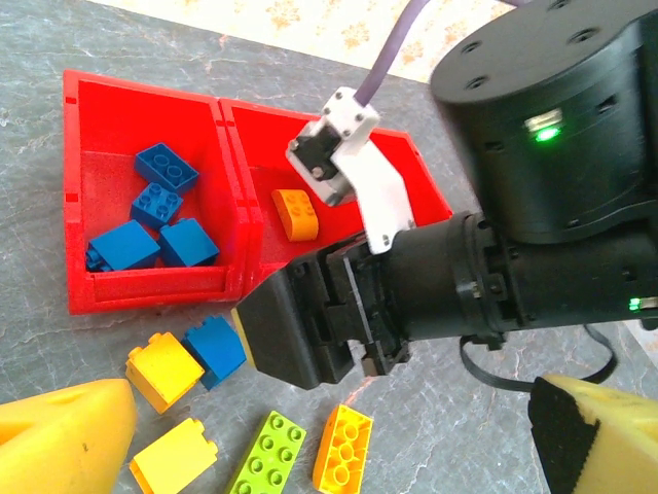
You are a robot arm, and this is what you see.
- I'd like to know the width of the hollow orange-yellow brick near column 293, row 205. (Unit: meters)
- My estimate is 0.036 m.
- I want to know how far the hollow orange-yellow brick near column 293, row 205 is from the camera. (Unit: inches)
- Looks like 16.6 in.
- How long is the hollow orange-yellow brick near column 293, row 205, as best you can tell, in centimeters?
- About 5.9 cm, I think.
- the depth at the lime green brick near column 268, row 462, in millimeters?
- Roughly 278 mm from the viewpoint.
